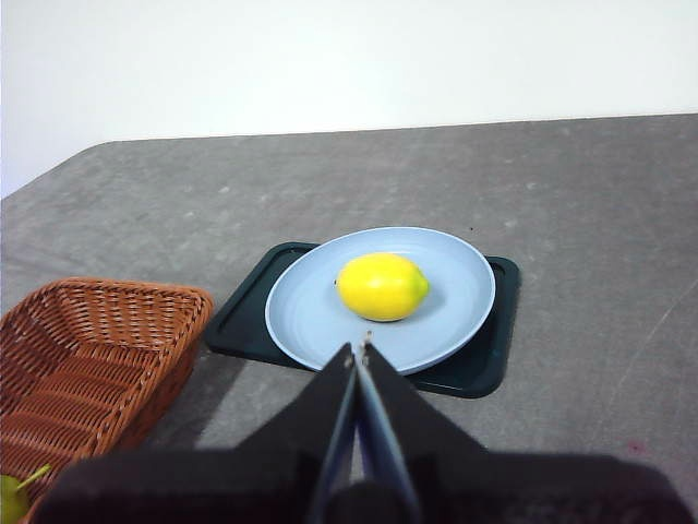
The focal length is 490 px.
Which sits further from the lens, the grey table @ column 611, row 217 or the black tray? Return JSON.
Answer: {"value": "grey table"}
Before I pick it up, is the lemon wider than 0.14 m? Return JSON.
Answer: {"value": false}
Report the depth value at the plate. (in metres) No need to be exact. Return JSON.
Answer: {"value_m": 0.44}
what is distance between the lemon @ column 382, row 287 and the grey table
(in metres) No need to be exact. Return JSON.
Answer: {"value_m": 0.27}
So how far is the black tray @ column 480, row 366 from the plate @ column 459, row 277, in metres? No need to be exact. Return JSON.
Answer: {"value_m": 0.10}
